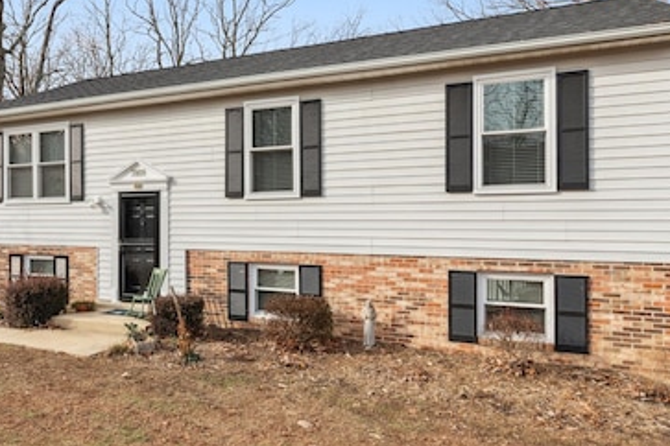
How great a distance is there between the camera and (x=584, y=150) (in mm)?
8017

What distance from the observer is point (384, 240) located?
913 centimetres

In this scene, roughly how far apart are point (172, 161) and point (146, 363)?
390 cm

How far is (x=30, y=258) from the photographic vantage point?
11.9 metres

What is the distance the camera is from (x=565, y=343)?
828 centimetres

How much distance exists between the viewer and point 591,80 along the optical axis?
798 centimetres

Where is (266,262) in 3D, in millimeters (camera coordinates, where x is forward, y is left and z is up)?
(9897, 1082, -607)

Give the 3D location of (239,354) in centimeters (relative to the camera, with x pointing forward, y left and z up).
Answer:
(845, 129, -173)

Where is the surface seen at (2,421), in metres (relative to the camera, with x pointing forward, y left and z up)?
(5.49, 2.98, -1.78)

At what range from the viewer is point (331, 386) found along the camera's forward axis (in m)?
7.20

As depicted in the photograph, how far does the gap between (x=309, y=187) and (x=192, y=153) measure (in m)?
2.24

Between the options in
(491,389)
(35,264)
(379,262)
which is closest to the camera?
(491,389)

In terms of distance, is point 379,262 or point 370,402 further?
point 379,262

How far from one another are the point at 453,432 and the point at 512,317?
267 centimetres

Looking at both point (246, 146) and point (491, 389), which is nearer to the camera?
point (491, 389)

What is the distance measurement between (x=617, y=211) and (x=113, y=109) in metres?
7.95

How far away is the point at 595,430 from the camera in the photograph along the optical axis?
622 cm

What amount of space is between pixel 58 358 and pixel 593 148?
23.4 feet

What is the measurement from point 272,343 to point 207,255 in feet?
7.04

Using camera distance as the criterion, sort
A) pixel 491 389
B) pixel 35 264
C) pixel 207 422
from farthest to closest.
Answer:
pixel 35 264 > pixel 491 389 > pixel 207 422

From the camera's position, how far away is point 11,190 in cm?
1201

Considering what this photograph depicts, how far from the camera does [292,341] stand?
8654 mm

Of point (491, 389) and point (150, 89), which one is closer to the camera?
point (491, 389)
